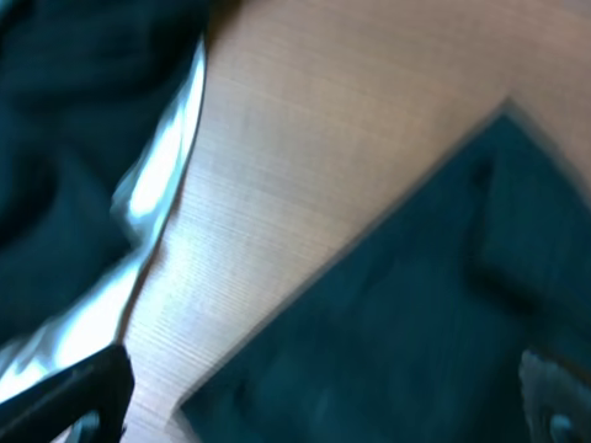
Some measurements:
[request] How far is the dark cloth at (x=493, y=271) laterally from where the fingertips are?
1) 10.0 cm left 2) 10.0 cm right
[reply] 2
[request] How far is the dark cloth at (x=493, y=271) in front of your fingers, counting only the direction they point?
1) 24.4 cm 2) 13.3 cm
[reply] 2
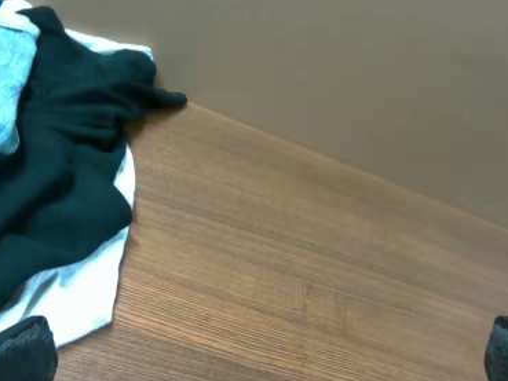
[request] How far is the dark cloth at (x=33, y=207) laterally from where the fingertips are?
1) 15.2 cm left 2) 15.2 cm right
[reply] 1
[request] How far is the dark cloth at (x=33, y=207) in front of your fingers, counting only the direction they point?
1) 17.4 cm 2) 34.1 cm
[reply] 1
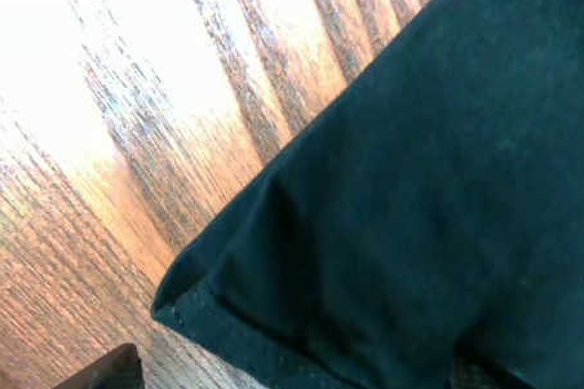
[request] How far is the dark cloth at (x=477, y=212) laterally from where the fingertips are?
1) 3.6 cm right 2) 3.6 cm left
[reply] 1
